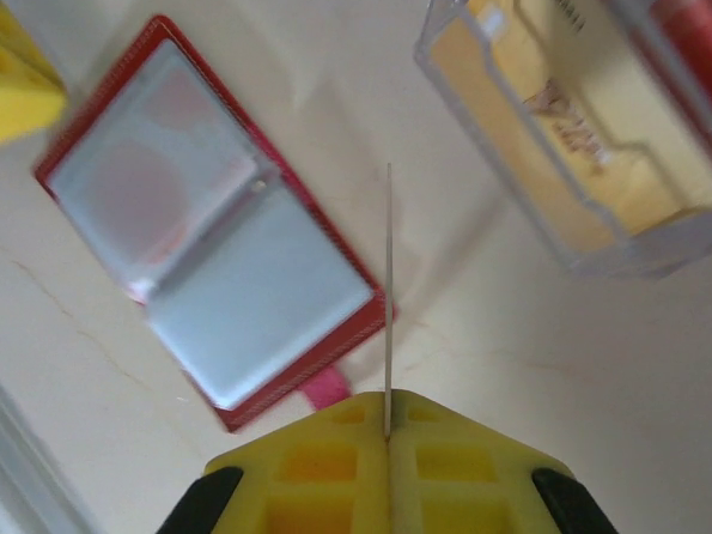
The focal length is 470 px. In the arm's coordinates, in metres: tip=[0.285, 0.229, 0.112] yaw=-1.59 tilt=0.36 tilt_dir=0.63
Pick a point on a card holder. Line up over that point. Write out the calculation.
Card holder: pixel (204, 224)
Where the gripper would land: (440, 289)
Offset right in the image ≈ -0.099 m
Offset up in the image ≈ 0.023 m
Image right, in the arm's axes = (cos(yaw), sin(yaw)) = (cos(-1.59), sin(-1.59)) = (-0.019, -1.000)
Image up, in the arm's axes = (-sin(yaw), cos(yaw)) = (1.000, -0.019)
Move = offset right * image right + offset up * image up = -0.099 * (-0.019, -1.000) + 0.023 * (1.000, -0.019) = (0.025, 0.099) m
Goal = tip + move = (0.285, 0.229) + (0.025, 0.099) = (0.310, 0.328) m
Length of the move = sqrt(0.025^2 + 0.099^2) = 0.102 m
Already lined up (within 0.02 m)? 0.102 >= 0.02, so no
